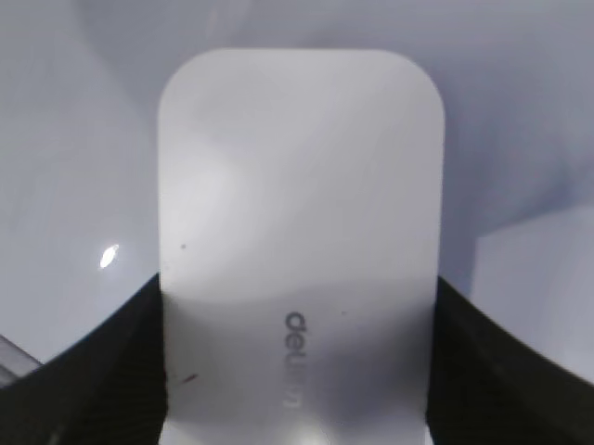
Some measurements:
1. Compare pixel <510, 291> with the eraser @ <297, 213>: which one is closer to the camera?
The eraser @ <297, 213>
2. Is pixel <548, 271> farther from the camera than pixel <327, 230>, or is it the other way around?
Pixel <548, 271>
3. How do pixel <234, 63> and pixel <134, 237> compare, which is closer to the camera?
Pixel <234, 63>
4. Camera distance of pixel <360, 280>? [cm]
9.6 centimetres
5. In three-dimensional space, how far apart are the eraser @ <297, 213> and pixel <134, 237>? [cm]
8.7 centimetres
